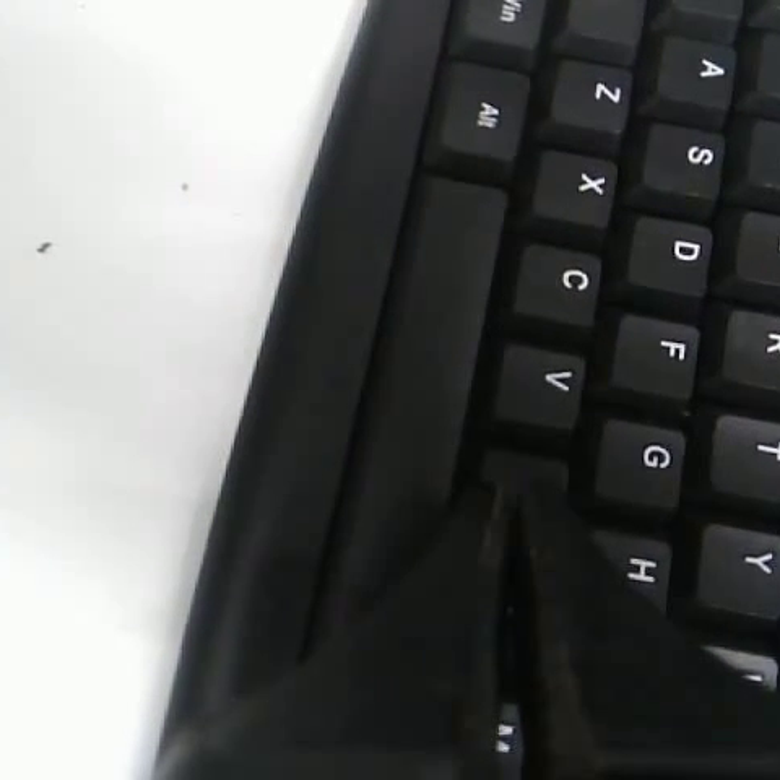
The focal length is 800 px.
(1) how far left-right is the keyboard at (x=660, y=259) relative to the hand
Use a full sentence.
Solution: Lining my fingers up with the keyboard at (x=660, y=259) takes a sideways move of 2.7 cm to the right.
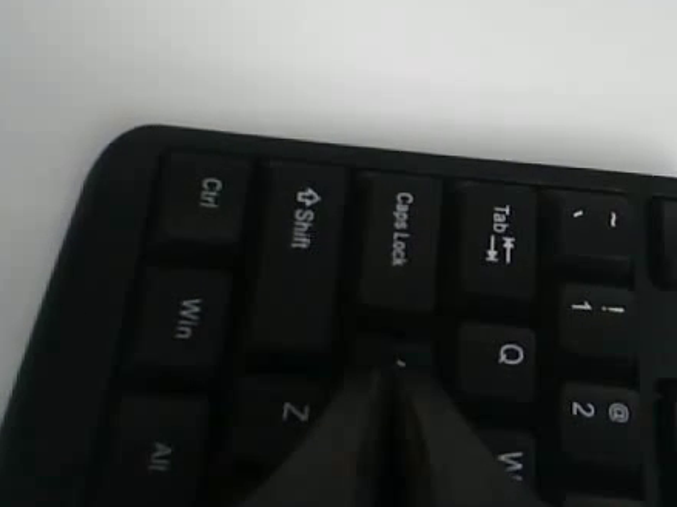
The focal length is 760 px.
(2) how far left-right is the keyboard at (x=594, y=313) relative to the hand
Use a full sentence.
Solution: Lining my fingers up with the keyboard at (x=594, y=313) takes a sideways move of 3.8 cm to the right.
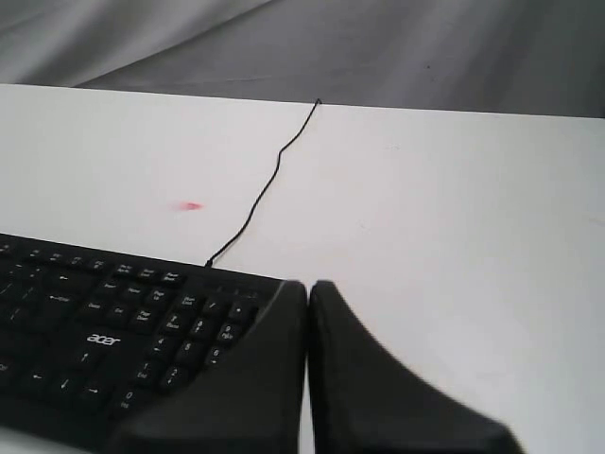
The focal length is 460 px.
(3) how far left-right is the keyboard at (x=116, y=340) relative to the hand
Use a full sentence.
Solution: Lining my fingers up with the keyboard at (x=116, y=340) takes a sideways move of 11.6 cm to the left.
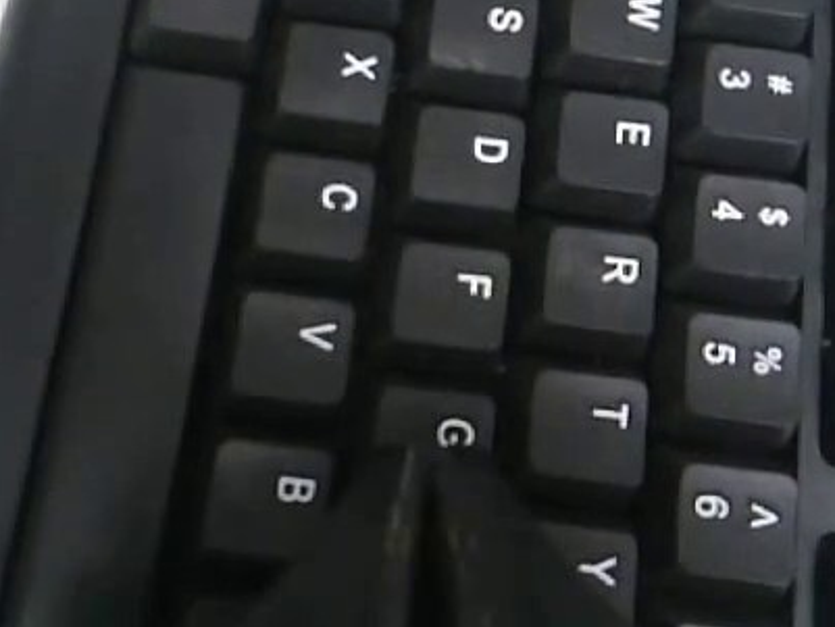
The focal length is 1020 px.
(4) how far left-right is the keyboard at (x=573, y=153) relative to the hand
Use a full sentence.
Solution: Lining my fingers up with the keyboard at (x=573, y=153) takes a sideways move of 2.0 cm to the right.
